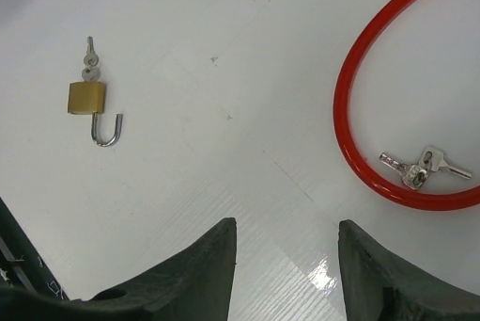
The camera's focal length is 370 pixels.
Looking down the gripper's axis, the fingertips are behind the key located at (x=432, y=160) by 5 inches.
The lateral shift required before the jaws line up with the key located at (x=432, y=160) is 4 inches right.
